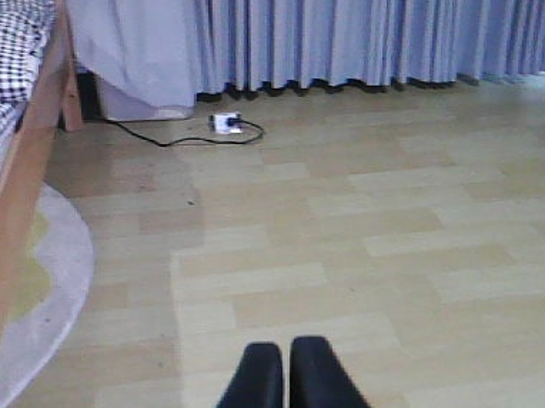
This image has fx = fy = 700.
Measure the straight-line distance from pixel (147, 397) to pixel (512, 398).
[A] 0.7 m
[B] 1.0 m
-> A
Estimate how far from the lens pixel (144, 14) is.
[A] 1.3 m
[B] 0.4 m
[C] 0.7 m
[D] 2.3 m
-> D
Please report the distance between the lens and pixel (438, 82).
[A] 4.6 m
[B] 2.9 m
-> B
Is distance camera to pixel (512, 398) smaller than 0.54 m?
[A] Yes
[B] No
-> B
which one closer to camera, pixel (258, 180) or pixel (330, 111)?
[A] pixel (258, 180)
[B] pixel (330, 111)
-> A
